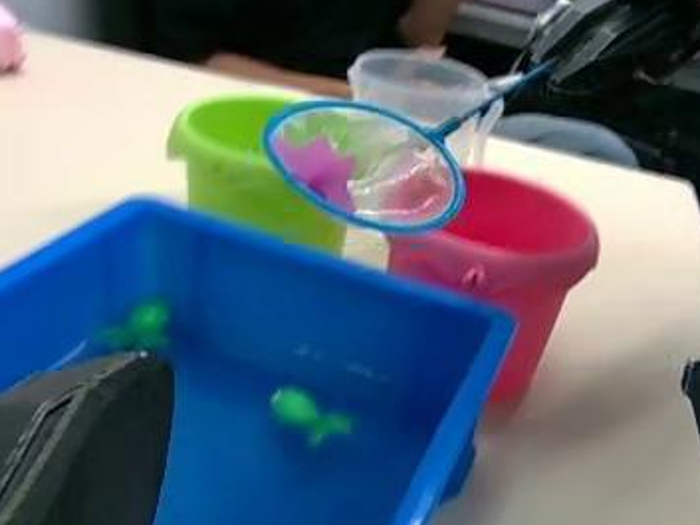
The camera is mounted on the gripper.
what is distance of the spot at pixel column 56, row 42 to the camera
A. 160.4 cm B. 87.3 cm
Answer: B
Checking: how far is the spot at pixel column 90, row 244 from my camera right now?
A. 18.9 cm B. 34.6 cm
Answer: B
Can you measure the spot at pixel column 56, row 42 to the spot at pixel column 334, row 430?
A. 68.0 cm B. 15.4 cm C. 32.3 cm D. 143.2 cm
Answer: A
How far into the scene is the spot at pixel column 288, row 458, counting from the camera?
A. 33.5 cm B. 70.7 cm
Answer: A
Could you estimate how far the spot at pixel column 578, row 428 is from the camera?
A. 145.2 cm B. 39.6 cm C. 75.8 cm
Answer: B
